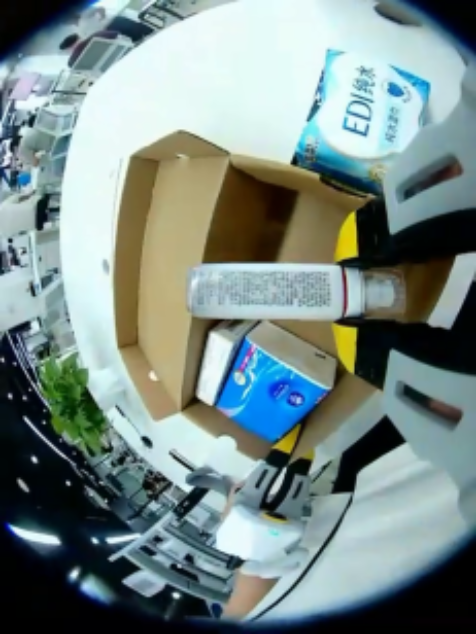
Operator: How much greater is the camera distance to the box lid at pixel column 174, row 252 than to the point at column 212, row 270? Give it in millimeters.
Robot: 81 mm
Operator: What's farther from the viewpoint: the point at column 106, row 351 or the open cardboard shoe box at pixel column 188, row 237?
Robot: the point at column 106, row 351
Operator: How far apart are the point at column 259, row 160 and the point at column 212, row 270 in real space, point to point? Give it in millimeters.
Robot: 73 mm
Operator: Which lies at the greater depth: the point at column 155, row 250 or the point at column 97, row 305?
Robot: the point at column 97, row 305
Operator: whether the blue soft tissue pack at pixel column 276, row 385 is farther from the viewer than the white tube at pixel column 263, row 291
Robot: yes
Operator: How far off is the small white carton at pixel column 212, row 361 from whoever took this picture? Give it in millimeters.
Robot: 214 mm
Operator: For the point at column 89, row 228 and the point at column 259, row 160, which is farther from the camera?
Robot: the point at column 89, row 228
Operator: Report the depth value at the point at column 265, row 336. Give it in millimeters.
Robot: 208 mm
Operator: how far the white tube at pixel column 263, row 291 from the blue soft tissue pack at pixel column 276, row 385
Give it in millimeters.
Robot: 125 mm
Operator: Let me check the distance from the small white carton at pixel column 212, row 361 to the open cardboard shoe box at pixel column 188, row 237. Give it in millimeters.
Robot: 127 mm
